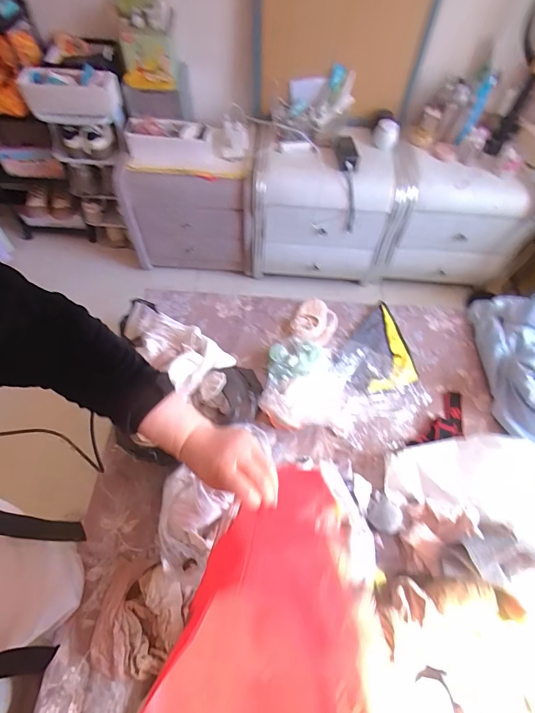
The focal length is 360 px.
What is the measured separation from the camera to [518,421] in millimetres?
839

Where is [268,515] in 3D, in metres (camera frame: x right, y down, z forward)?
(0.001, 0.188, 0.431)

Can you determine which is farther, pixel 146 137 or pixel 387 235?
pixel 387 235

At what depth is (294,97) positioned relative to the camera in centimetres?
132.4

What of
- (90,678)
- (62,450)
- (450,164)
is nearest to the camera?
(90,678)

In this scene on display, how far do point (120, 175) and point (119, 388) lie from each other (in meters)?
1.105

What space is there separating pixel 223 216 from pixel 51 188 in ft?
2.330

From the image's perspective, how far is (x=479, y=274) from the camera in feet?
4.913

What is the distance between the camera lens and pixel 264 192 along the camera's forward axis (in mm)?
1224

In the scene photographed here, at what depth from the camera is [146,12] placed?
1054 mm

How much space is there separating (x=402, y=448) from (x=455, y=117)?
1164 millimetres

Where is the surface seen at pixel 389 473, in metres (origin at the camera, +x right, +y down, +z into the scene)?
(0.254, 0.243, 0.756)

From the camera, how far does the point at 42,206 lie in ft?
4.845

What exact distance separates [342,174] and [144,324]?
2.787 ft

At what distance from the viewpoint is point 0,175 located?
1.378 meters

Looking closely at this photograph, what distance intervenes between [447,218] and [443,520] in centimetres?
104.3

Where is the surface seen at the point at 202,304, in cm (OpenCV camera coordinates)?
(-18.5, -14.7, 103.4)

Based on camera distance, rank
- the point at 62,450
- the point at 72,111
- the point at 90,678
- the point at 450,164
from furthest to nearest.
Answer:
the point at 450,164, the point at 72,111, the point at 62,450, the point at 90,678

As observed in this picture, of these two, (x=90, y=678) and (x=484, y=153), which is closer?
(x=90, y=678)

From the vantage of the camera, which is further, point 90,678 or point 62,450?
point 62,450

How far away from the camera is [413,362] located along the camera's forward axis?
0.951 m

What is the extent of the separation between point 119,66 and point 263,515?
138.8cm

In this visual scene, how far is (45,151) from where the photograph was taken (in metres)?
1.286
